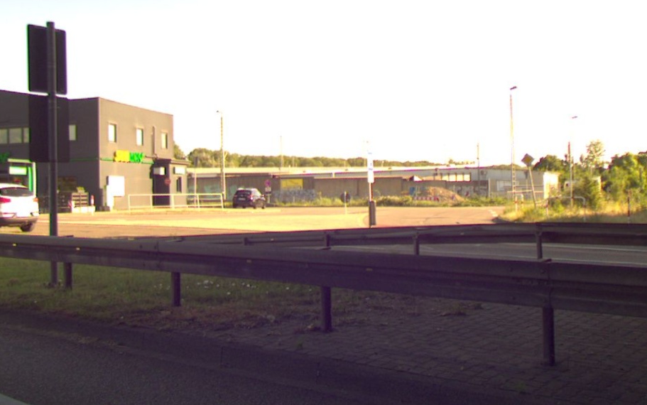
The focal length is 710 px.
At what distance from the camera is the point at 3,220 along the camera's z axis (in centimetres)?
2155

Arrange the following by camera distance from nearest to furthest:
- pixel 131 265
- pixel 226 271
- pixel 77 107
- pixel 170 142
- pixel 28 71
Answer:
pixel 226 271, pixel 131 265, pixel 28 71, pixel 77 107, pixel 170 142

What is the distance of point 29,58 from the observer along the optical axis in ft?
30.5

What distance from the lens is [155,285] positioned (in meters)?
9.43

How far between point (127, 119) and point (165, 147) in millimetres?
6318

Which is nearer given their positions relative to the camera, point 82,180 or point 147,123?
point 82,180

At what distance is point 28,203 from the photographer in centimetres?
2157

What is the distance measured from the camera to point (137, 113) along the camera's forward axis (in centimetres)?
5104

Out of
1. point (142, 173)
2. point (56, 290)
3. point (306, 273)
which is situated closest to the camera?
point (306, 273)

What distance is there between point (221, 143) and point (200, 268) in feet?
232

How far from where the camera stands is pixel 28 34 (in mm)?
9221

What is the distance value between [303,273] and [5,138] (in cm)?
4744

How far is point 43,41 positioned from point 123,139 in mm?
40626

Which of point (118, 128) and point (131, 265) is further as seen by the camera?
point (118, 128)

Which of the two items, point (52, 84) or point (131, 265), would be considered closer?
point (131, 265)

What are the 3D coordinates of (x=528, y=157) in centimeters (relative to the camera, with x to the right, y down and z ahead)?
(829, -180, 2924)

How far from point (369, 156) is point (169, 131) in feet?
118

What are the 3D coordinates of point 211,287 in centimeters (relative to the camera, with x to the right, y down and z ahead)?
(-146, 106, 913)

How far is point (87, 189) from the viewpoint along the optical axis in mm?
45847

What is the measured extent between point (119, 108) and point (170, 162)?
6150 millimetres

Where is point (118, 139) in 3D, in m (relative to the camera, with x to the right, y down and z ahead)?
(-14.12, -4.21, 48.08)

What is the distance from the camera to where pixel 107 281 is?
9.89 meters

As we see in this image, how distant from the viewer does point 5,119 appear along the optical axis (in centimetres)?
4747
